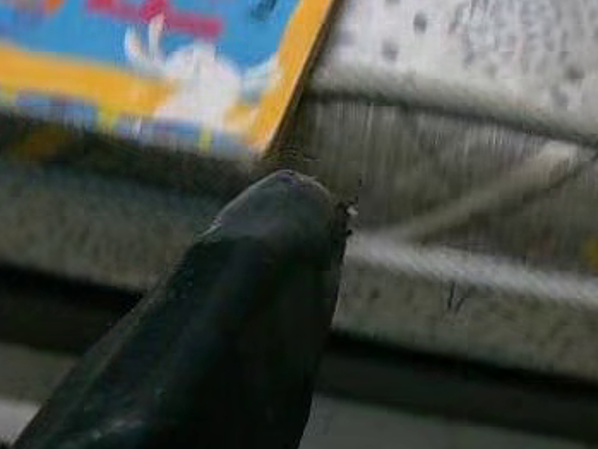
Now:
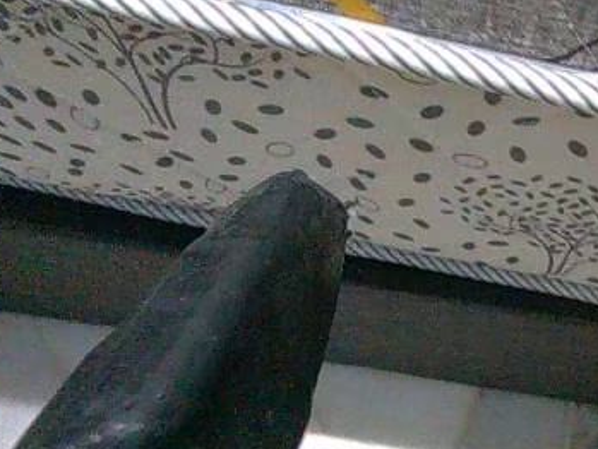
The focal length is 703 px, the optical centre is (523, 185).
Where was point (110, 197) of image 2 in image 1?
[384, 336]
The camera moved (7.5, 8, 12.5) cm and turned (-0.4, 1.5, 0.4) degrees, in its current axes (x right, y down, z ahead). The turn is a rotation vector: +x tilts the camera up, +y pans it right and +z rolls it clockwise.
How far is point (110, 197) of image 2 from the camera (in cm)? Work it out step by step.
Match in image 1: (384, 336)
Lens distortion: small
With the camera's turn undone = (384, 336) rotated by (0.4, -1.5, -0.4) degrees = (366, 333)
Disparity in x = 366 − 110 = 256 px
Pixels from centre = 366 − 523 = -157 px
Depth = (focal length × move right − pixels from centre × move ahead) ÷ disparity = (703 × 7.5 − (-157) × 12.5) ÷ 256 = (5272.5 − (-1962.5)) ÷ 256 = 7235 ÷ 256 = 28.3 cm
